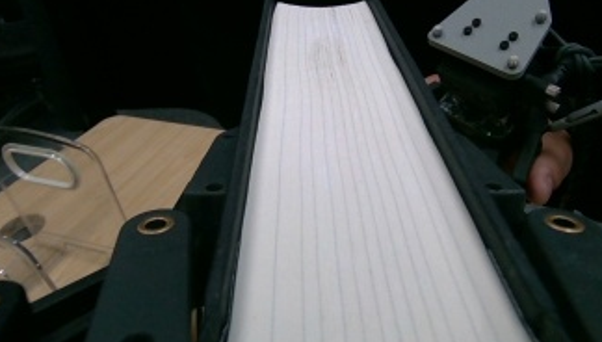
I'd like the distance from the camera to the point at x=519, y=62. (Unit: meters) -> I'd estimate 0.195 m.
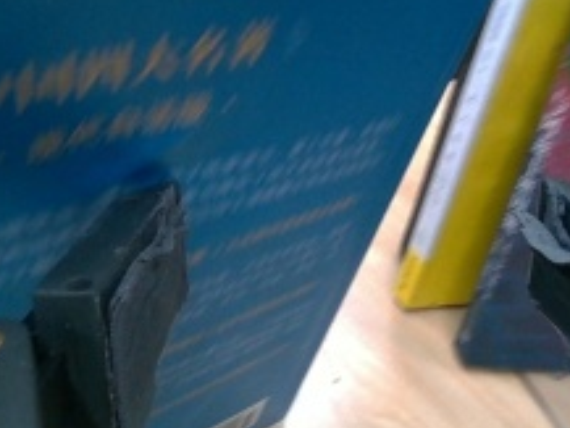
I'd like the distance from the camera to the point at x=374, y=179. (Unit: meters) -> I'd estimate 0.176 m.
